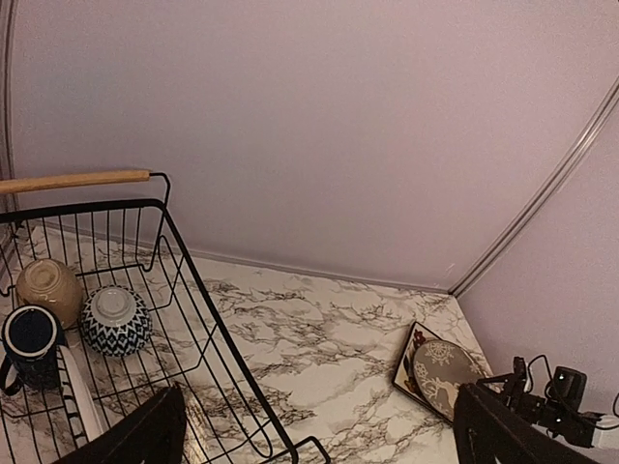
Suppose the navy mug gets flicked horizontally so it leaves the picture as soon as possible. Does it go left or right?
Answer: left
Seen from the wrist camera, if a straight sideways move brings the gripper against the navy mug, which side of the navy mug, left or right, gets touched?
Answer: right
